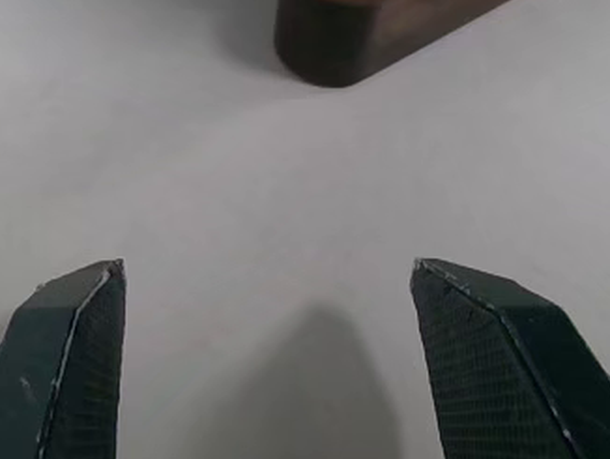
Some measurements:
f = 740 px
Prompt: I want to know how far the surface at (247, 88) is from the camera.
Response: 145 mm

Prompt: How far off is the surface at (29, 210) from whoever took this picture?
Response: 119 mm

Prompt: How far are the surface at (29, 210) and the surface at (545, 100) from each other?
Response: 104 mm

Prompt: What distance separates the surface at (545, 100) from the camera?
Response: 156 mm

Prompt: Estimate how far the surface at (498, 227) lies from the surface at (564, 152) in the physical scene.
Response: 26 mm

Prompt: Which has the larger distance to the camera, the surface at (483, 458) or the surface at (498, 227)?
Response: The surface at (498, 227)

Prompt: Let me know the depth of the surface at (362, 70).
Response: 146 mm

